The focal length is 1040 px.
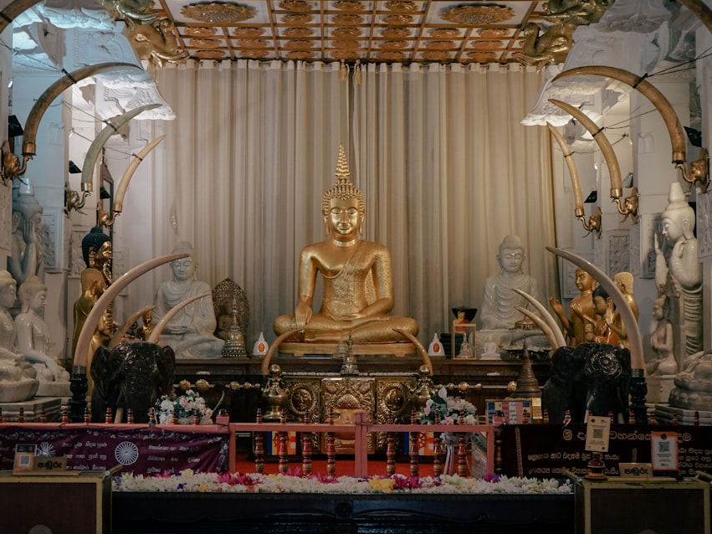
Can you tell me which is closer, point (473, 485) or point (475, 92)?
point (473, 485)

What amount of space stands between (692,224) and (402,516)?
4266mm

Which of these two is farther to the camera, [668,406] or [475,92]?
[475,92]

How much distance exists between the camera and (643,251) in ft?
30.1

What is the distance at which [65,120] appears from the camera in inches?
383

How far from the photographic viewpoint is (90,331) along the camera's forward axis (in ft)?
20.7

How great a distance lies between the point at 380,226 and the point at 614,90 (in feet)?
9.79

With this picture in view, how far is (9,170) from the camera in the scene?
774 centimetres

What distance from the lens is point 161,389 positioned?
258 inches

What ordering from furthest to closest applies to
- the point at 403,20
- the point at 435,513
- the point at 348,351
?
1. the point at 403,20
2. the point at 348,351
3. the point at 435,513

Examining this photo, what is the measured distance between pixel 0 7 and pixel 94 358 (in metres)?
3.12

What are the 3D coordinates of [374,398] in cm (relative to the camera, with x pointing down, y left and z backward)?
(101, -14, -795)

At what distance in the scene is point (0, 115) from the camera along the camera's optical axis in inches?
306

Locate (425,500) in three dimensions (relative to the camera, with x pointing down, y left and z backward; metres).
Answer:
(1.14, -0.34, -5.06)

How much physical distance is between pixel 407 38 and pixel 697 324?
4.68 m

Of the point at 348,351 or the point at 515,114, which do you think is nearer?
the point at 348,351

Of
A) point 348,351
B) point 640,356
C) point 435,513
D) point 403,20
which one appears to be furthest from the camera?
point 403,20

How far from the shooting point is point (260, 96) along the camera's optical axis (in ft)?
38.9

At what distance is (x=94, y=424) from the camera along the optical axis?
5.49m

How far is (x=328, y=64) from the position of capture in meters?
12.0

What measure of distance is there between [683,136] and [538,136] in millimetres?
3703

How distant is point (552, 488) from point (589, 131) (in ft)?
18.1

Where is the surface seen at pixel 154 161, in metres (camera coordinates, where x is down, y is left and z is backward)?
(-1.18, 2.27, -11.66)
